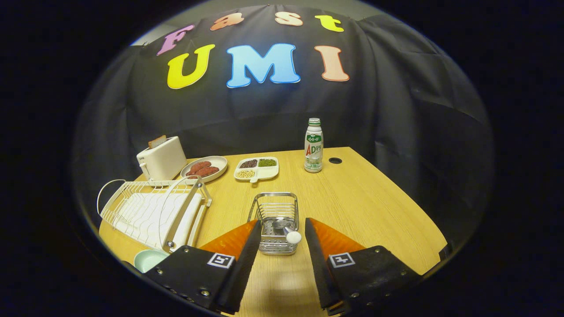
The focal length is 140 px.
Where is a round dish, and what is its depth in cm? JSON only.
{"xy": [205, 168], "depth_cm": 51.4}
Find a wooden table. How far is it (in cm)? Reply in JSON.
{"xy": [374, 207], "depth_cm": 29.9}
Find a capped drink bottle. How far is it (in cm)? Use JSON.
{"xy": [313, 145], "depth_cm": 44.9}
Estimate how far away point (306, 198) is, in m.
0.37
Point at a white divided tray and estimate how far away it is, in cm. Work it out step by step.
Location: (257, 168)
Edges: (234, 172), (279, 167)
Apparent size = sqrt((279 - 234)**2 + (172 - 167)**2) = 45 px
True size ~ 16.9 cm
Distance = focal length * true size / apparent size = 140 * 16.9 / 45 = 52.6 cm
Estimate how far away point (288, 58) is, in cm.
52.3
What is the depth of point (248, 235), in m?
0.11
